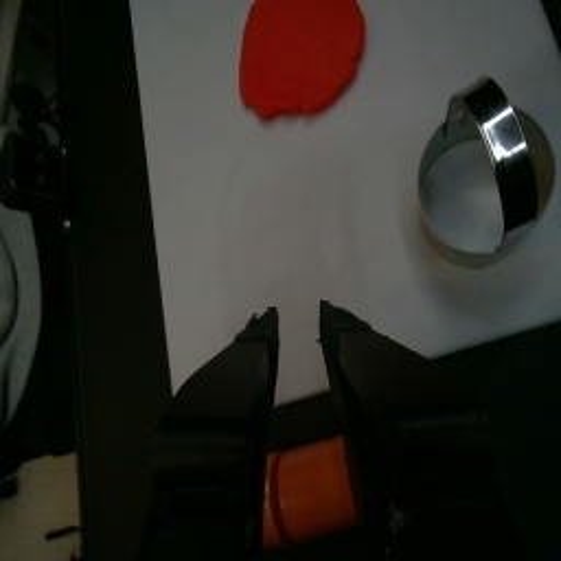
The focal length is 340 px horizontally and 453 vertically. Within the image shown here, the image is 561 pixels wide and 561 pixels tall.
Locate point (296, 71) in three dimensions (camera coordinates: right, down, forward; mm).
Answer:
(11, -102, 222)

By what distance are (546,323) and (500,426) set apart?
0.140ft

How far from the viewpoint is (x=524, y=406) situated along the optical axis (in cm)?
16.1

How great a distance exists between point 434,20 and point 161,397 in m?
0.25

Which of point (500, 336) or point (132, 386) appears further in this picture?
point (132, 386)

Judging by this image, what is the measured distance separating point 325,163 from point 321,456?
0.13m

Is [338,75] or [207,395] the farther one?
[338,75]

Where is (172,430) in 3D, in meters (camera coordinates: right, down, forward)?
(-0.023, 0.024, 0.072)

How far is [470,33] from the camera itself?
19.1 centimetres

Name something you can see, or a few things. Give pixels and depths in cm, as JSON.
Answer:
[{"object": "dough", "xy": [305, 53], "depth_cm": 22.1}, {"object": "cutter", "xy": [476, 167], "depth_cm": 17.5}]

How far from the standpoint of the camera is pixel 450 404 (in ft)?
0.24

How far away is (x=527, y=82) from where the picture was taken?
0.580ft

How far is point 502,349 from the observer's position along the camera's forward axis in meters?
0.17

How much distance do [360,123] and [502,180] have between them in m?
0.11

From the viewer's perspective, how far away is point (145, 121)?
0.923ft

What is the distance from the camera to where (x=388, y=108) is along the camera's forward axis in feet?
0.67

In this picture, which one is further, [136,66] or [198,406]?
[136,66]

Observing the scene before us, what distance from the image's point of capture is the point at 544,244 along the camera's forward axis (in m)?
0.17
